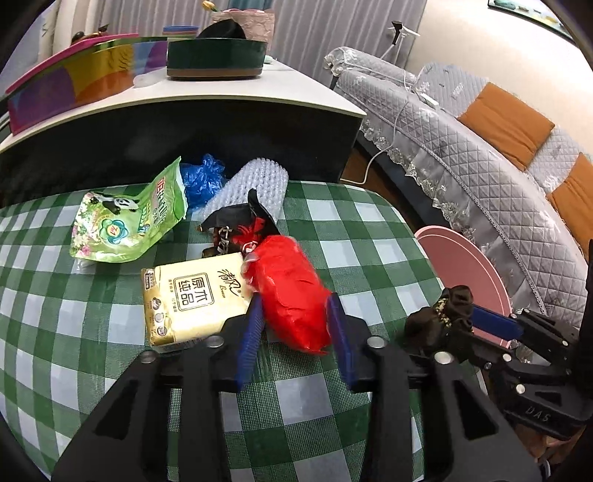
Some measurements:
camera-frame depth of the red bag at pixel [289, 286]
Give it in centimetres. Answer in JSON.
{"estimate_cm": 11.7}

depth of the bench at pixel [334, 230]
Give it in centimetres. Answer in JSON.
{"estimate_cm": 22.5}

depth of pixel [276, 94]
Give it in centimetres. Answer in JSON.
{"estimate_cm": 19.7}

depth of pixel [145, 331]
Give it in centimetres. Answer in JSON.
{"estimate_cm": 12.2}

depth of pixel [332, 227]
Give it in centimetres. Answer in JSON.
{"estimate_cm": 22.7}

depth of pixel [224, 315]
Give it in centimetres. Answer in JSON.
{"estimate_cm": 12.2}

